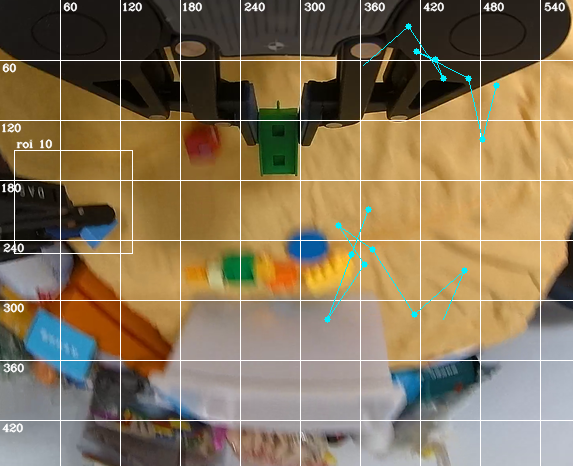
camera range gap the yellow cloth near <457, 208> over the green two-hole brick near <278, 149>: 3.3 inches.
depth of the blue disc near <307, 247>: 10.9 inches.
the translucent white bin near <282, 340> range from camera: 12.1 inches.
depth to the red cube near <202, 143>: 7.7 inches.
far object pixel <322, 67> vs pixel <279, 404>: Pixel <279, 404>.
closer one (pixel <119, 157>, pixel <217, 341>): Pixel <119, 157>.
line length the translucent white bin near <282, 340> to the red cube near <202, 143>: 8.5 inches.
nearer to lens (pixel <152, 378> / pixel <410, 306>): Pixel <152, 378>.
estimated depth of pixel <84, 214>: 7.8 inches.
